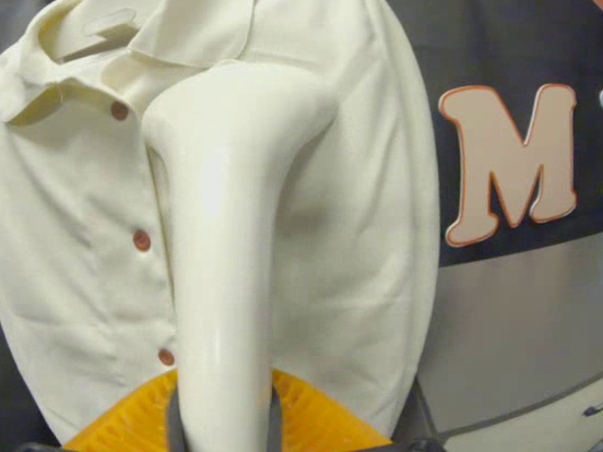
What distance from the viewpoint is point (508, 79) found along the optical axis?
1.715 ft

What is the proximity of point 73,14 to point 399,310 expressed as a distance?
37.5cm

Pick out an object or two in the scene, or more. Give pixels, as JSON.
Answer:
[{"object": "smooth cream plastic garment steamer", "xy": [226, 251]}]

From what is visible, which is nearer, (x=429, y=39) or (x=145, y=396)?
(x=145, y=396)

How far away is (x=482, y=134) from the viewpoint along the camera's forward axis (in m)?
0.550

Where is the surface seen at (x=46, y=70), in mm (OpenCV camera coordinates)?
(-181, -135, 190)

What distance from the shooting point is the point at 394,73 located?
21.2cm

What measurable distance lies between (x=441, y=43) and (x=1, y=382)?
0.947 metres

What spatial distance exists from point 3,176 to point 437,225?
35.4 centimetres

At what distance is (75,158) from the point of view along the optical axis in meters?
0.217

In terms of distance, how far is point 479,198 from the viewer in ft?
1.920

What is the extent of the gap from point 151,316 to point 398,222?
183mm

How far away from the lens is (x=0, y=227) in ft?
0.747

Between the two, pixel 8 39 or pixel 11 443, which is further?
pixel 8 39

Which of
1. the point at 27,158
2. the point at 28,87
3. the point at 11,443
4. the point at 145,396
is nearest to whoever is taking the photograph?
the point at 145,396

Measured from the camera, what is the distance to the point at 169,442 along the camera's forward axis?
0.078 m

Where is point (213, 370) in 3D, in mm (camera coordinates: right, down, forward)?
(-25, 50, 97)

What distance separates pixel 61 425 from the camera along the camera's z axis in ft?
0.825
